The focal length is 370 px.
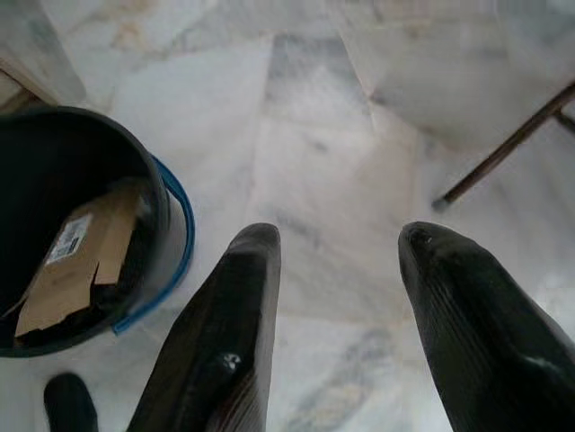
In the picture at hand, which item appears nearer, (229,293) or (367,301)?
(229,293)

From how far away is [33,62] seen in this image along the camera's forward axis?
79.4 centimetres

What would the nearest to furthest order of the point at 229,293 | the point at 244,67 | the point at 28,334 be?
1. the point at 229,293
2. the point at 28,334
3. the point at 244,67

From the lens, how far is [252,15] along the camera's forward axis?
794mm

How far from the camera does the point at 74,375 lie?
0.664m

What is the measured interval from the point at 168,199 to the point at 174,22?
53.0cm

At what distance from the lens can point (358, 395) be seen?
66.5cm

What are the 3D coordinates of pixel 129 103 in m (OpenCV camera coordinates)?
(-0.330, -0.227, 0.771)

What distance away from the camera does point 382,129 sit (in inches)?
30.38

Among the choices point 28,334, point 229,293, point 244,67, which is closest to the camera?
point 229,293

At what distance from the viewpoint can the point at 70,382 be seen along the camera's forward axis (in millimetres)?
655

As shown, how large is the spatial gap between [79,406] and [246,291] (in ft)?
2.482

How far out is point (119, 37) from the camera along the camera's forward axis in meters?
0.799

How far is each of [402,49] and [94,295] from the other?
776 millimetres

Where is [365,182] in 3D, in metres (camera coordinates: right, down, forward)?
(0.162, -0.059, 0.743)

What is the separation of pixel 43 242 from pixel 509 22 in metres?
1.088

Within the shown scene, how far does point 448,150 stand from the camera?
30.99 inches

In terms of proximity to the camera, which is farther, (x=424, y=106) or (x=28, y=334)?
(x=424, y=106)

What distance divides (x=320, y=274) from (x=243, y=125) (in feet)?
1.109

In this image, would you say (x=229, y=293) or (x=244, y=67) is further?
(x=244, y=67)

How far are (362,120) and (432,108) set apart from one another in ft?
0.559

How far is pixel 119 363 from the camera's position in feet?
2.190

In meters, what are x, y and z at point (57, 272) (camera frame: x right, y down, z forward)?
(-0.332, 0.088, 0.530)
